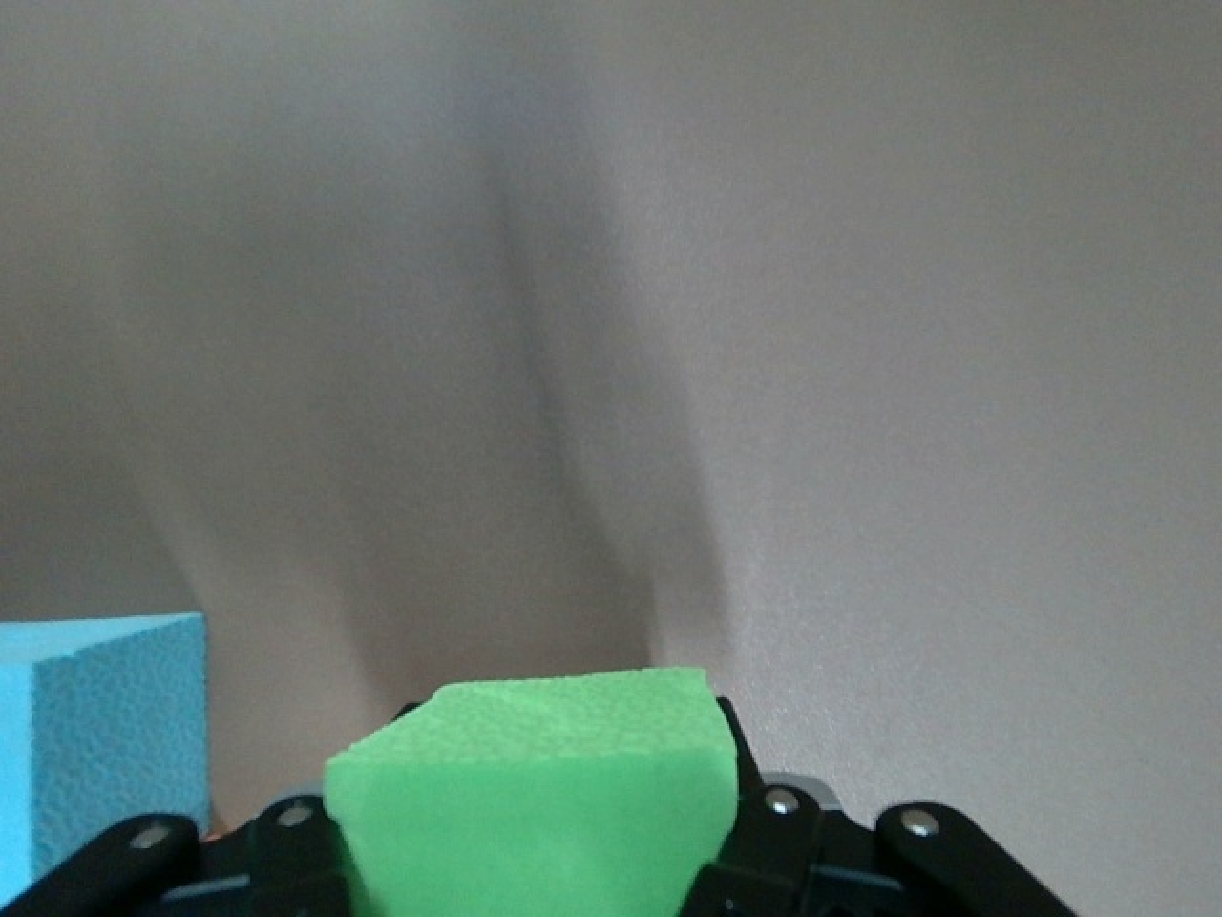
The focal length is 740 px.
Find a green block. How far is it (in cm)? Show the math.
Location: (541, 797)
Edges: (325, 792), (736, 792)
Apparent span = 736 − 325 = 411 px
Real span ≈ 5.8 cm
Distance from the camera = focal length × real span ÷ apparent span = 740 × 5.8 ÷ 411 = 10.4 cm
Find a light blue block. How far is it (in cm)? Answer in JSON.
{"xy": [104, 698], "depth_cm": 16.1}
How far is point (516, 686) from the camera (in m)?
0.154
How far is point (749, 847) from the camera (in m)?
0.099
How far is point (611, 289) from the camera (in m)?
0.203
